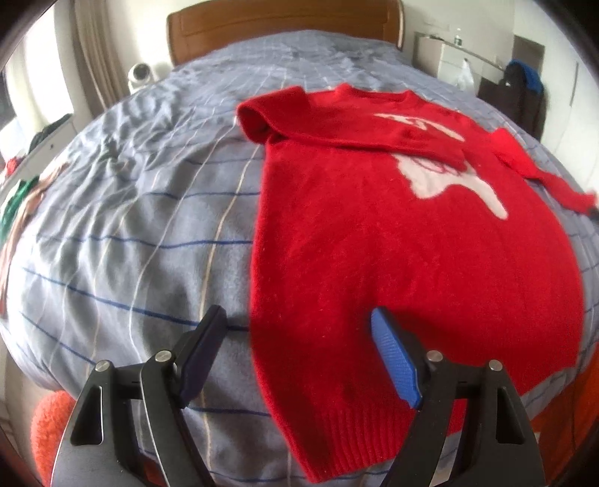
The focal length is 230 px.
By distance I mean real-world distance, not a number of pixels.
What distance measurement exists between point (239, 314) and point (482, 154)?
32.6 cm

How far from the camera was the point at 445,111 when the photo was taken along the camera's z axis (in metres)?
0.30

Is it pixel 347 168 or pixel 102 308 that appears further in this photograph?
pixel 347 168

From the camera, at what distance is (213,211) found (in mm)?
158

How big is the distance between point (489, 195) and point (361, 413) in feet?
0.69

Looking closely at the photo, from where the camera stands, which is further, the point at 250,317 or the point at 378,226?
the point at 378,226

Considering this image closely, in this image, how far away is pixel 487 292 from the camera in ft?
0.36

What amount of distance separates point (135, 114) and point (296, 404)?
0.66 m

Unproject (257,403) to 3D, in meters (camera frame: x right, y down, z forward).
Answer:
(-0.021, 0.080, 0.100)

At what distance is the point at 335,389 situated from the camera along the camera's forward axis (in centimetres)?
9.3

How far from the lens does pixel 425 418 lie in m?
0.04

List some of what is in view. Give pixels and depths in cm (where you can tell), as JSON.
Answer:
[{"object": "red knit sweater", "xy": [393, 244], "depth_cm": 13.0}, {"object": "wooden headboard", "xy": [281, 26]}, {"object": "grey-blue striped cover", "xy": [131, 224], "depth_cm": 15.2}]

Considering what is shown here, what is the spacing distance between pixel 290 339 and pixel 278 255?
46 millimetres

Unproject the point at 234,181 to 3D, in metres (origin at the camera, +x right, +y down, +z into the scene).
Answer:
(-0.051, -0.055, 0.180)

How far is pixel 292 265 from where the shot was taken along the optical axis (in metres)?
0.12

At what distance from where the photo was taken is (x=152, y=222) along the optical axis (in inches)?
6.07

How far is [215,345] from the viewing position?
9.2 cm

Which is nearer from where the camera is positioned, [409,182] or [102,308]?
[102,308]
